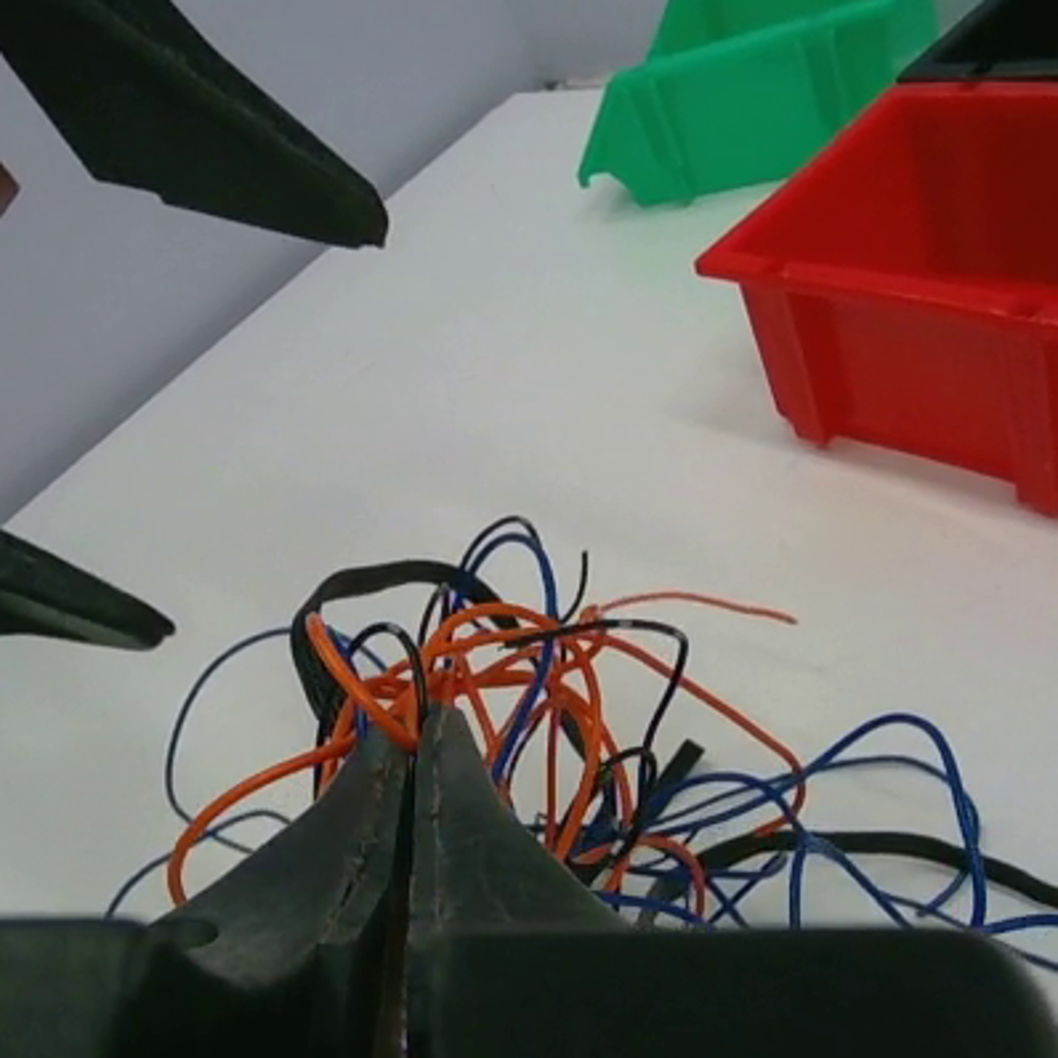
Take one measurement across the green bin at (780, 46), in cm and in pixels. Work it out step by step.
Actual size ≈ 16.4 cm
Edges: (601, 104), (935, 25)
Apparent size = √((935 - 601)² + (104 - 25)²) = 343 px
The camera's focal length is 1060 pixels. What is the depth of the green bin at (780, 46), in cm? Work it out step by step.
Depth = focal length × actual size / apparent size = 1060 × 16.4 / 343 = 50.7 cm
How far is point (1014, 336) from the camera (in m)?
0.289
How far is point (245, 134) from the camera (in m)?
0.188
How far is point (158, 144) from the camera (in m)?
0.200
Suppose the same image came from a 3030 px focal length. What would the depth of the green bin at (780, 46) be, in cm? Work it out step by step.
Depth = focal length × actual size / apparent size = 3030 × 16.4 / 343 = 144.9 cm
